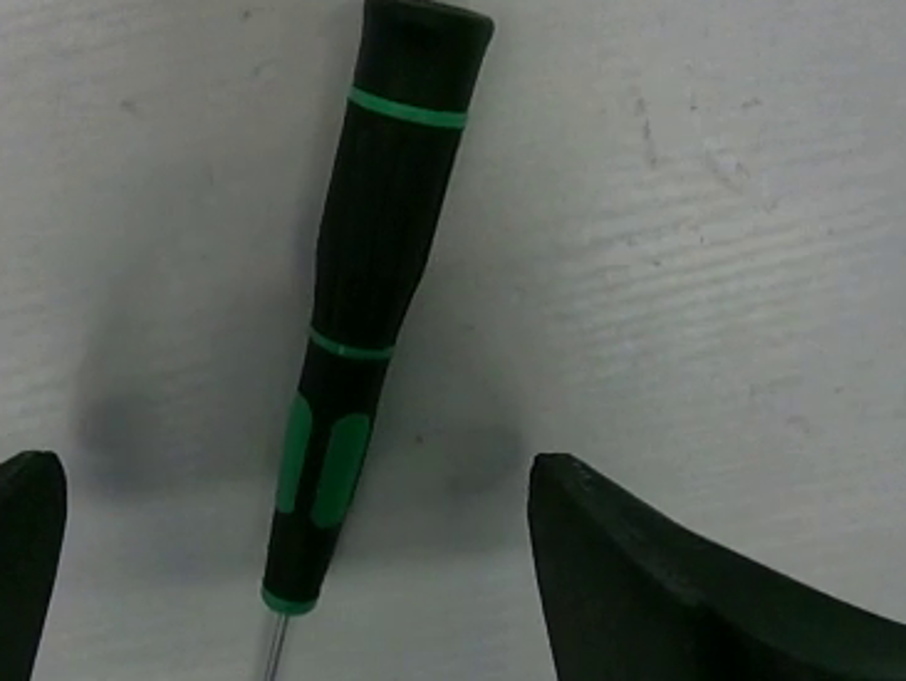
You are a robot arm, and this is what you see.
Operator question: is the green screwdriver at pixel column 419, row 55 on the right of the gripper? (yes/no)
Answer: Yes
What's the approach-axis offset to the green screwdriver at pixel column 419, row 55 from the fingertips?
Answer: Roughly 2.4 centimetres.
